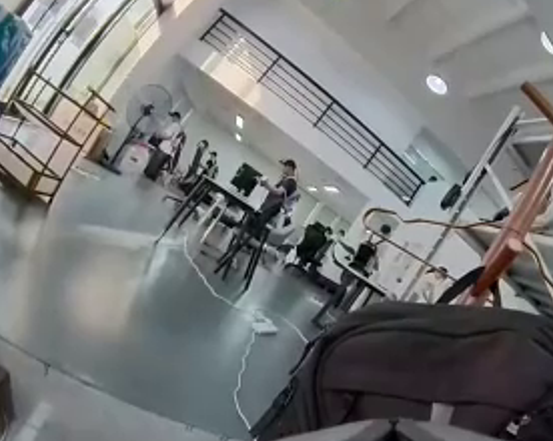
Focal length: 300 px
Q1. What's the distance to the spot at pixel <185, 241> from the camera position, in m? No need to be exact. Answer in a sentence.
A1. The spot at pixel <185, 241> sits about 3.6 m away.

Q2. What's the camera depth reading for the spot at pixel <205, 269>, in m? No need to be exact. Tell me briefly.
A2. Roughly 3.0 m.

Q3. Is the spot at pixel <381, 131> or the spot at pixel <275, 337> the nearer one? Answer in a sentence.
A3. It's the spot at pixel <275, 337>.

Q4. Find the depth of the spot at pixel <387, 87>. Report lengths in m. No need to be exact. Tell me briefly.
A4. 6.3 m, roughly.

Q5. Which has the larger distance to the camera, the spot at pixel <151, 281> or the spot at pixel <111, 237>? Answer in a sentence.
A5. The spot at pixel <111, 237>, it's more distant.

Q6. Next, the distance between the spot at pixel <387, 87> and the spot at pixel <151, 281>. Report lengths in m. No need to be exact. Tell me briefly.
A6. About 6.2 m.

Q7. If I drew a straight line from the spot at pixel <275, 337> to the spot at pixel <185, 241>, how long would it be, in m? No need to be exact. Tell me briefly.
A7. Around 1.8 m, point to point.

